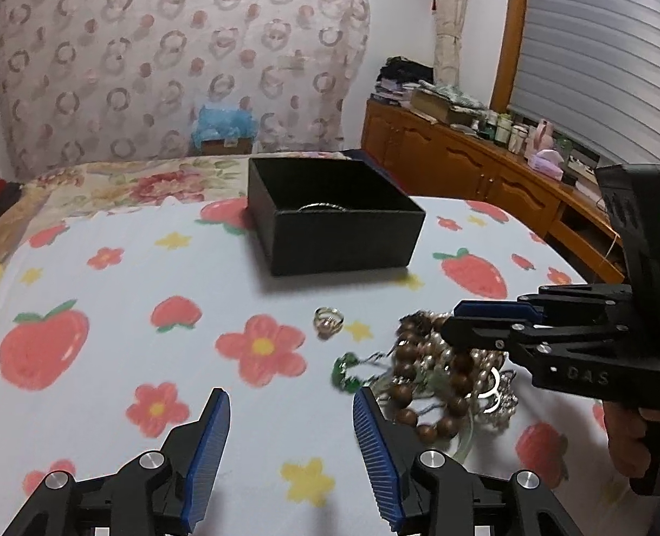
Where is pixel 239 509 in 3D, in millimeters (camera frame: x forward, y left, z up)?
(118, 39, -109)

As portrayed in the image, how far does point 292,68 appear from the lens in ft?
6.039

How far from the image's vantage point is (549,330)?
0.141 metres

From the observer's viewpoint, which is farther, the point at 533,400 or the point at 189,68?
the point at 189,68

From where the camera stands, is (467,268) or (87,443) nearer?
(87,443)

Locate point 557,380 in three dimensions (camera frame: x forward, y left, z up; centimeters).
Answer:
(11.4, -10.1, -4.4)

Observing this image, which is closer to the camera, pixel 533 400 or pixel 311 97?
pixel 533 400

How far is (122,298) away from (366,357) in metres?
0.181

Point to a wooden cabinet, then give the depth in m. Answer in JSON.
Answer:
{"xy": [456, 161], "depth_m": 1.597}

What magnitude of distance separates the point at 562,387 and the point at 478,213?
0.396 metres

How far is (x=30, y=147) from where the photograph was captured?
1.318 meters

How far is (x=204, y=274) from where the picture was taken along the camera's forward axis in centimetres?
24.9

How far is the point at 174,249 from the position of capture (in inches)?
10.62

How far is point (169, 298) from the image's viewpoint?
22.1 centimetres

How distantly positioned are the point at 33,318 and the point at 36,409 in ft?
0.290

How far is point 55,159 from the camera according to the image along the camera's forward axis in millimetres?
1452

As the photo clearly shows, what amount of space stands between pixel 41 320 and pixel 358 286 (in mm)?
254

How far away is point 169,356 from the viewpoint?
0.181 meters

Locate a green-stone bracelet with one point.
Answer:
(348, 370)
